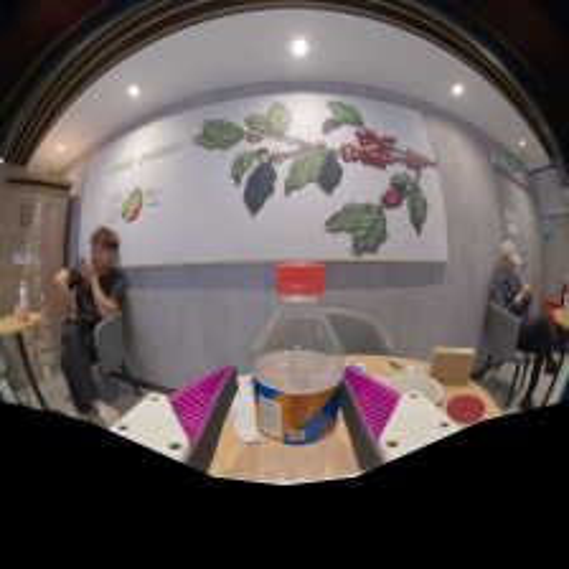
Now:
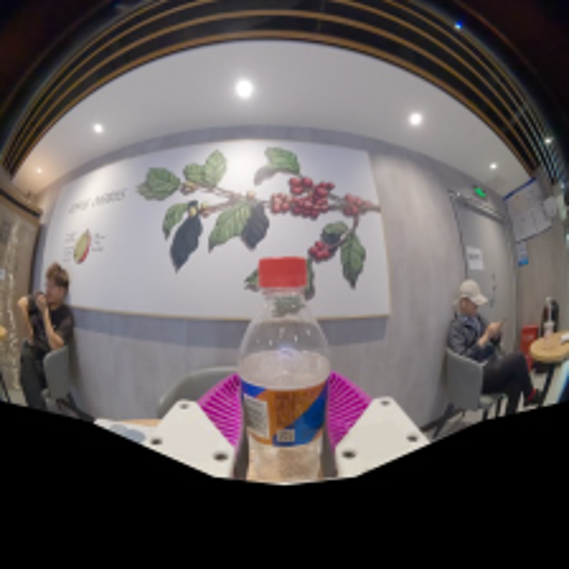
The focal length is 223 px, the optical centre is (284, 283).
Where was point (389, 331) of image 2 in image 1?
[446, 278]
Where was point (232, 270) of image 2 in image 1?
[311, 214]
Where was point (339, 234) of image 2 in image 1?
[405, 185]
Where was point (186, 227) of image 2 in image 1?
[259, 173]
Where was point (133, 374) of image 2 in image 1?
[201, 327]
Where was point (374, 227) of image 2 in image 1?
[433, 181]
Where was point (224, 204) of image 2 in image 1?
[296, 151]
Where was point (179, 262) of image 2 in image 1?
[254, 207]
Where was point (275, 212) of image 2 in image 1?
[347, 160]
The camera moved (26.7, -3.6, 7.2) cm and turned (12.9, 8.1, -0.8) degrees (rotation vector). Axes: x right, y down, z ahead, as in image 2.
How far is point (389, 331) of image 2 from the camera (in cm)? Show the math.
In image 1: (446, 278)
Lens distortion: too large to triangulate
Depth by eye ≈ 130.9 cm
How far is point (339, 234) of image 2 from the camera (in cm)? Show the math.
In image 1: (405, 185)
Lens distortion: too large to triangulate
Depth by eye ≈ 131.2 cm
